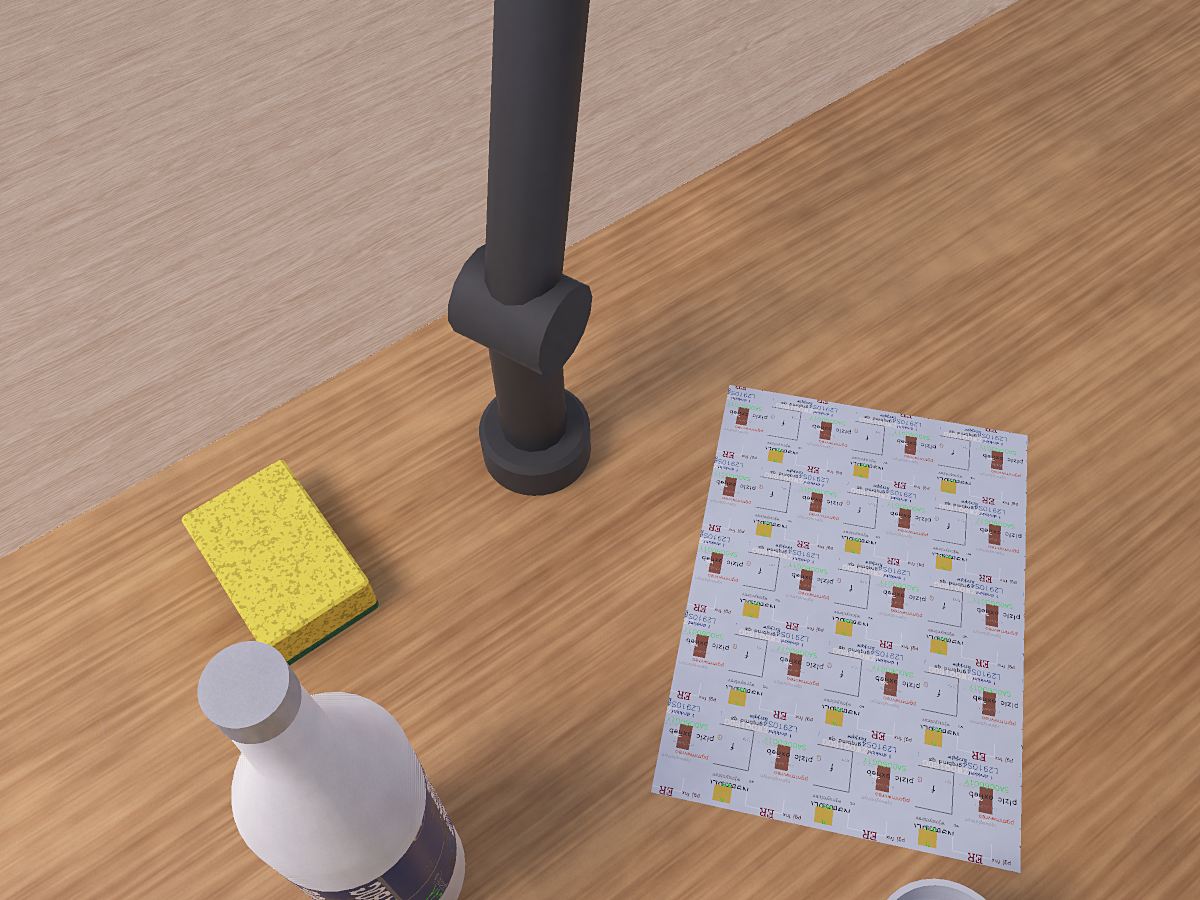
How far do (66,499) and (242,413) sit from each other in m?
0.27

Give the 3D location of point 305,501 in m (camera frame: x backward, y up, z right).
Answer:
(-0.700, -0.033, -0.189)

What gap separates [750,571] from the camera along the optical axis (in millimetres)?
712

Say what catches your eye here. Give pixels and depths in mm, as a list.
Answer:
- sponge (281, 562): 678 mm
- bottle (328, 785): 415 mm

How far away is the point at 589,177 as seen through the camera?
192.0 cm

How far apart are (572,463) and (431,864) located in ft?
0.93

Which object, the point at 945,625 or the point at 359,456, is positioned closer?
the point at 945,625

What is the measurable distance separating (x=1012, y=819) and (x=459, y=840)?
1.034ft

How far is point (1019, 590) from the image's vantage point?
27.64 inches

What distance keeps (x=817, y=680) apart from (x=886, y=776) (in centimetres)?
6.8

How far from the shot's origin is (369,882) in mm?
471

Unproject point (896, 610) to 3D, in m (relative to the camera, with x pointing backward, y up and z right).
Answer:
(-0.696, -0.102, 0.189)

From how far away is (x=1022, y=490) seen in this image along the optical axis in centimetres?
74.1

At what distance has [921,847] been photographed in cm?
61.9

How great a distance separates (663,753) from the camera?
2.130 feet

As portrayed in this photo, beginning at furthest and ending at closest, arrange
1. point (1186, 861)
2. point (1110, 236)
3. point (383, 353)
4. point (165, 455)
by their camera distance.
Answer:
point (165, 455) → point (1110, 236) → point (383, 353) → point (1186, 861)

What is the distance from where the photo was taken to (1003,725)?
65.6 centimetres

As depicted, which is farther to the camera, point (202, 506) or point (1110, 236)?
point (1110, 236)
